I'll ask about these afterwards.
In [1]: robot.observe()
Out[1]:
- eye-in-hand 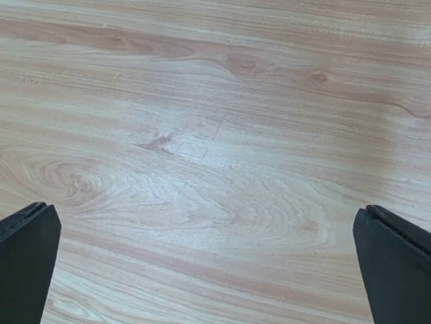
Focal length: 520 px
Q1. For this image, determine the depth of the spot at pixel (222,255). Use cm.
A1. 33.9

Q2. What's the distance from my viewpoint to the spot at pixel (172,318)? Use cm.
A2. 35.3

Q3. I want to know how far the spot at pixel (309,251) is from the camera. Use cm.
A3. 32.4

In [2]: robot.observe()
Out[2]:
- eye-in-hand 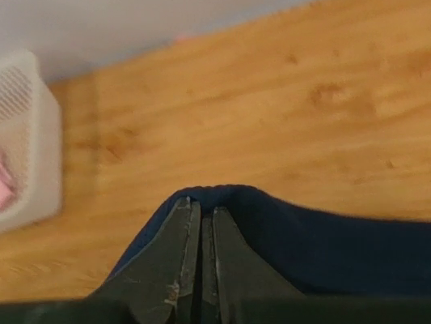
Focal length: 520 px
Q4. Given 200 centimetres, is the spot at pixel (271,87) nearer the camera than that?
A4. Yes.

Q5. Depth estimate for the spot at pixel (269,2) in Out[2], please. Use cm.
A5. 73.0

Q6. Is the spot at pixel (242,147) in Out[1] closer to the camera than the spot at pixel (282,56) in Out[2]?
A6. Yes.

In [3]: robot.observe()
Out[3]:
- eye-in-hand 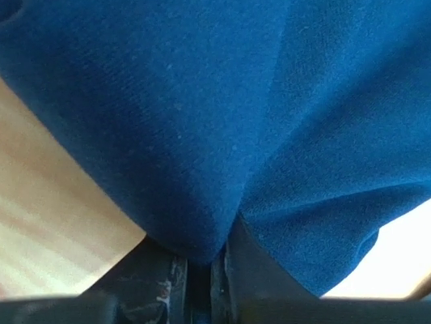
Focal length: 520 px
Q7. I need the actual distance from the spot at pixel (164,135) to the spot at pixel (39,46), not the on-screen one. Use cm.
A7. 2.7

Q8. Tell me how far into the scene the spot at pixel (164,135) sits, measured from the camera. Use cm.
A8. 9.7

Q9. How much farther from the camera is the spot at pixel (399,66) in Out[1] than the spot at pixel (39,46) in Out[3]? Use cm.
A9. 21.7

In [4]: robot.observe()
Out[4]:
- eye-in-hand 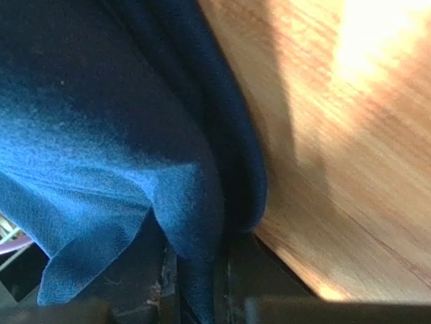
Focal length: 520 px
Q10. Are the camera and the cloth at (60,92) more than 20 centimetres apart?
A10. No.

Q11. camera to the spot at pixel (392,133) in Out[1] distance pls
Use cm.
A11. 30.4

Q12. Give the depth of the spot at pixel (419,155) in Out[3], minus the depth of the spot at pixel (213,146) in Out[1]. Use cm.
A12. -13.9

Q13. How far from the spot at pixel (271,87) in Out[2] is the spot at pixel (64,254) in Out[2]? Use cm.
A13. 36.6

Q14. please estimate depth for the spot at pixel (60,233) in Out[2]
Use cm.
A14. 74.3

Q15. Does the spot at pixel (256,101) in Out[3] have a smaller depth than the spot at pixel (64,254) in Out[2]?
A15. Yes.

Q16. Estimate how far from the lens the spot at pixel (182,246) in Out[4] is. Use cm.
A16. 10.4

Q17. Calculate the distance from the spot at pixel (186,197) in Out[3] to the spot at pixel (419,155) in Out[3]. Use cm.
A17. 12.1

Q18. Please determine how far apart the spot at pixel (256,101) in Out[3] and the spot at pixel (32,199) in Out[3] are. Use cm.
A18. 5.5

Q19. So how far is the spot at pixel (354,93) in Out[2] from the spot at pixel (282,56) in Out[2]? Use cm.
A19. 11.7

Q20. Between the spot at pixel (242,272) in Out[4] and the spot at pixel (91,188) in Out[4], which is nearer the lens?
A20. spot at pixel (242,272) in Out[4]

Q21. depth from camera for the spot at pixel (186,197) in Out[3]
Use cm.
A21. 10.5

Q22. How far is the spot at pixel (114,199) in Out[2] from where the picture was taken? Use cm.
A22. 72.7

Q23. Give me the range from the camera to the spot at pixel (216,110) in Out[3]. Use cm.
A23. 10.4

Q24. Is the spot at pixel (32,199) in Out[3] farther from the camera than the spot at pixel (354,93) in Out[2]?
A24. No.

